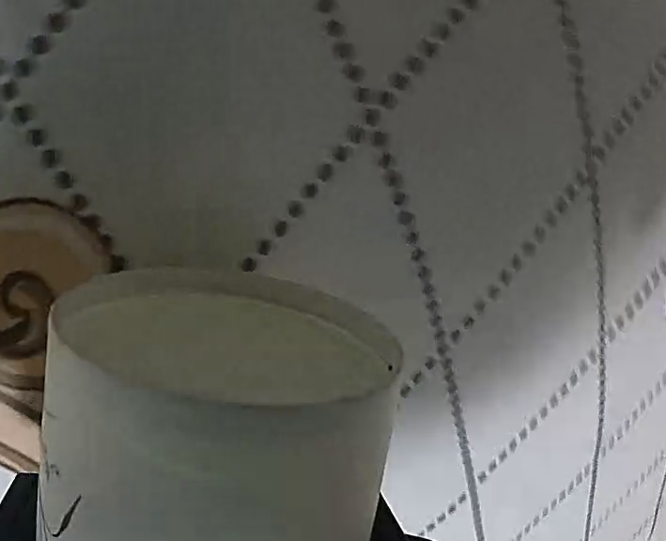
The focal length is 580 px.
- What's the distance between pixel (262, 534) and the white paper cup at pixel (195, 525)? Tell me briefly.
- Approximately 0.9 centimeters.
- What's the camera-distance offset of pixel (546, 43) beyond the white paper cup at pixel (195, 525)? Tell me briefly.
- Estimated 5.5 centimeters.
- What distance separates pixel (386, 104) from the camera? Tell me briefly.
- Approximately 11.0 centimeters.
